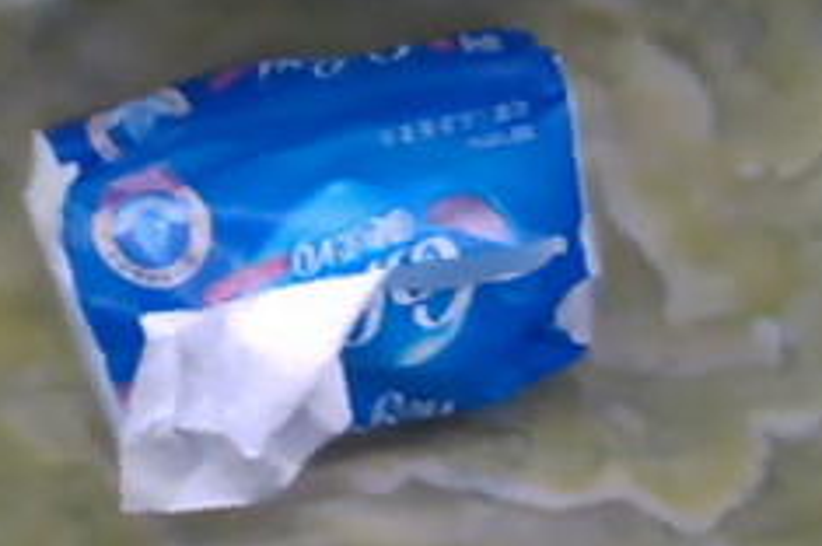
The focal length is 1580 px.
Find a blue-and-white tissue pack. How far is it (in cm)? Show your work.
Position in the image: (323, 257)
Endpoints: (270, 60), (385, 424)
Size in the image = √((385 − 270)² + (424 − 60)²) = 382 px
Actual size ≈ 10.5 cm
Depth = focal length × actual size / size in the image = 1580 × 10.5 / 382 = 43.4 cm
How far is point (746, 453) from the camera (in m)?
0.512
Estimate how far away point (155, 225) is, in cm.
40.9
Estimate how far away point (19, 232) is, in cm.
46.5
